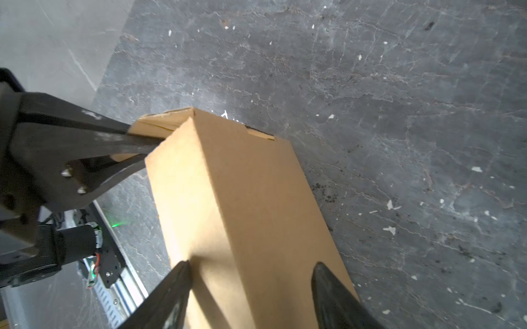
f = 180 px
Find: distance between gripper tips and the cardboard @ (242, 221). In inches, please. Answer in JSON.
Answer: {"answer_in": 1}
